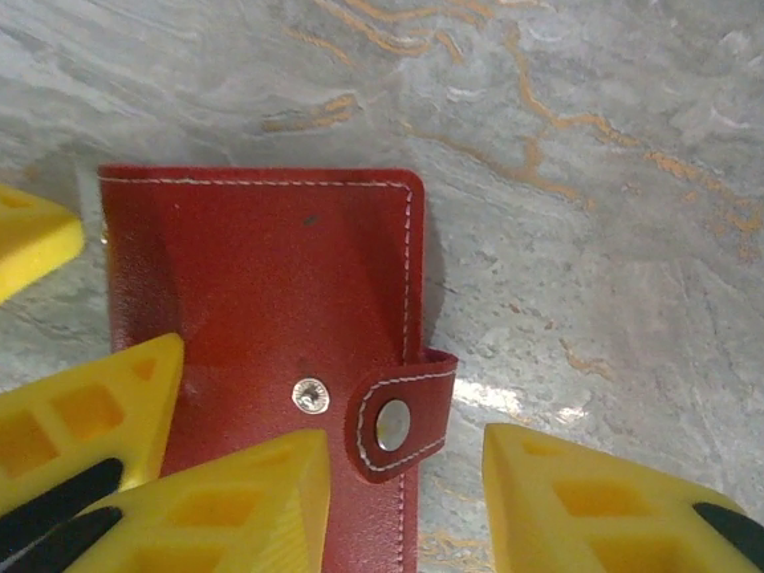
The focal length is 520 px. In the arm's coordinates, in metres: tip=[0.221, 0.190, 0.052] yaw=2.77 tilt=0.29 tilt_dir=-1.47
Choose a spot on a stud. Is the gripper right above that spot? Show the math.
Stud: at (309, 395)
Where the gripper would land: (413, 424)
Gap right in the picture ≈ -0.026 m
Gap up in the picture ≈ -0.002 m
Picture right, in the arm's axes = (cos(yaw), sin(yaw)) = (cos(2.77), sin(2.77)) = (-0.932, 0.363)
Picture up, in the arm's axes = (-sin(yaw), cos(yaw)) = (-0.363, -0.932)
Move = gap right · picture right + gap up · picture up = -0.026 · (-0.932, 0.363) + (-0.002) · (-0.363, -0.932) = (0.025, -0.008) m
Target = tip + move = (0.221, 0.190) + (0.025, -0.008) = (0.246, 0.182) m
Length of the move = √(0.025² + (-0.008)²) = 0.026 m
Lined up (within 0.02 m)? 0.026 ≥ 0.02, so no
